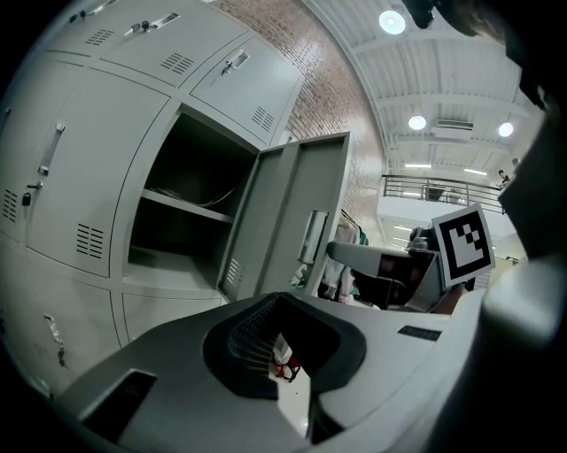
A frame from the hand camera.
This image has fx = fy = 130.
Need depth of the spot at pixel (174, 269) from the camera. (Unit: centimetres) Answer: The depth is 33.1 cm.
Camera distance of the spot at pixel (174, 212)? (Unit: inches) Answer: Roughly 20.0 in.
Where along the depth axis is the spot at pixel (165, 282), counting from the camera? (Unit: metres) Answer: I'd say 0.248 m.
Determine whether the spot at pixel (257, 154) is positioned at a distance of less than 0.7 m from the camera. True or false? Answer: True
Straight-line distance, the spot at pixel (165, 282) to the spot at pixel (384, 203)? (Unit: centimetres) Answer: approx 525.0 cm
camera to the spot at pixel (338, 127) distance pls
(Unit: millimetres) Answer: It's about 1458 mm away.
